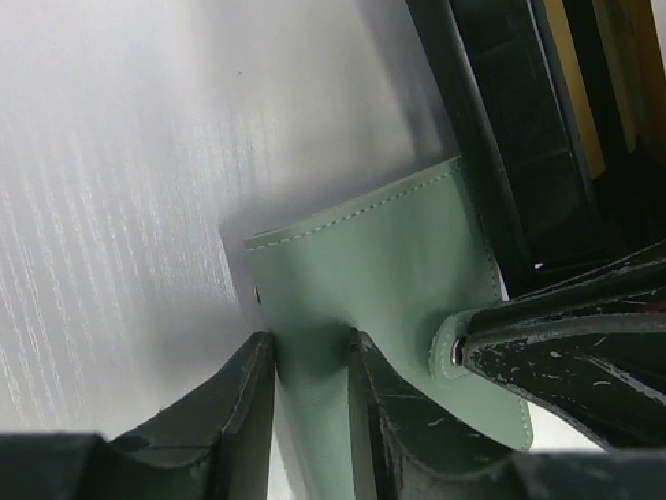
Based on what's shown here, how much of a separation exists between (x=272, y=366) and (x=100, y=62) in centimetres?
8.6

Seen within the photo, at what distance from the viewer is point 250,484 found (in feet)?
0.31

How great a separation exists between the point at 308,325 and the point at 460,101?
0.233 ft

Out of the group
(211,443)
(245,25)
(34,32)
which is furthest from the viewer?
(245,25)

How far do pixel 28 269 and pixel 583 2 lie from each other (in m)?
0.17

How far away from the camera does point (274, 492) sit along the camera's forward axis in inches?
6.14

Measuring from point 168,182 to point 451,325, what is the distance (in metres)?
0.09

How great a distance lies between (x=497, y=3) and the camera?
0.13m

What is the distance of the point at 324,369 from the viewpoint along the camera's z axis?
0.15 m

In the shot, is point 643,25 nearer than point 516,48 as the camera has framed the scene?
No

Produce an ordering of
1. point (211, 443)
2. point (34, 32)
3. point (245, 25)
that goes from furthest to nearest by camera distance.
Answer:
point (245, 25) > point (34, 32) > point (211, 443)

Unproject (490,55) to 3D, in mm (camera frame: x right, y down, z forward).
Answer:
(39, -48, 136)

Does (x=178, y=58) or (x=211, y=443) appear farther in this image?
(x=178, y=58)

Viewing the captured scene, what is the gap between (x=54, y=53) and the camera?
0.394 feet

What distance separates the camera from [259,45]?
0.470 ft

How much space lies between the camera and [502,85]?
13.9 centimetres

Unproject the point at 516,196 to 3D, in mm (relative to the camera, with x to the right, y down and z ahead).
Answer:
(50, -15, 149)

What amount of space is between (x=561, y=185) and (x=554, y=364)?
4.7cm

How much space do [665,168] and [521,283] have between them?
2.58 inches

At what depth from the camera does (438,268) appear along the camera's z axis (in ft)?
0.53

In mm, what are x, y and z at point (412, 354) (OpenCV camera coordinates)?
(23, 31, 158)

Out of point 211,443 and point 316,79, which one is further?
point 316,79

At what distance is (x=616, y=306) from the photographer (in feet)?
0.41
